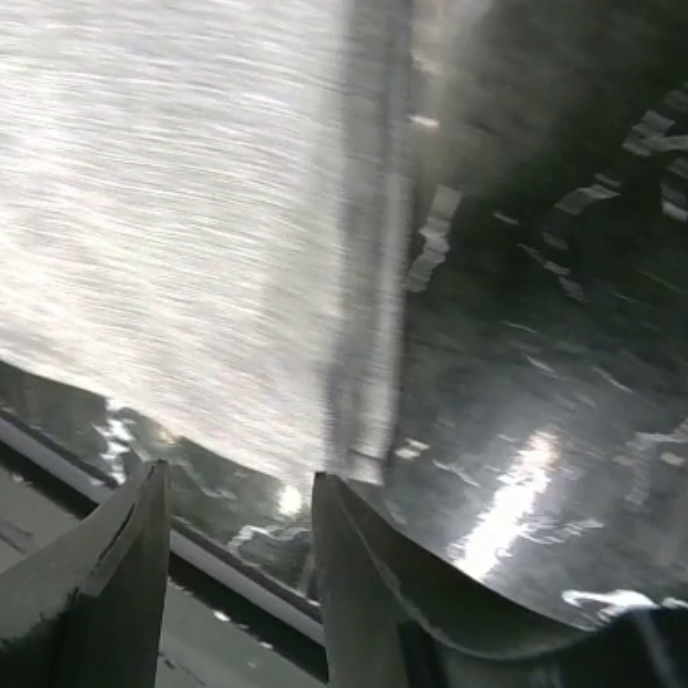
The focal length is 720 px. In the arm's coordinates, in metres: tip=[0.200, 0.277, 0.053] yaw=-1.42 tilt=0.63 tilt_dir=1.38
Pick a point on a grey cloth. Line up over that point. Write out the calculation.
Grey cloth: pixel (114, 165)
Going straight down, the gripper lands at: (329, 387)
Error right in the image ≈ -0.061 m
Error up in the image ≈ 0.044 m
Image right, in the arm's axes = (cos(yaw), sin(yaw)) = (cos(-1.42), sin(-1.42)) = (0.150, -0.989)
Image up, in the arm's axes = (-sin(yaw), cos(yaw)) = (0.989, 0.150)
Move = error right × image right + error up × image up = -0.061 × (0.150, -0.989) + 0.044 × (0.989, 0.150) = (0.034, 0.067) m
Target = tip + move = (0.200, 0.277) + (0.034, 0.067) = (0.234, 0.344) m
Distance to move = √(0.034² + 0.067²) = 0.075 m
Lined up before moving (within 0.02 m)? 0.075 ≥ 0.02, so no
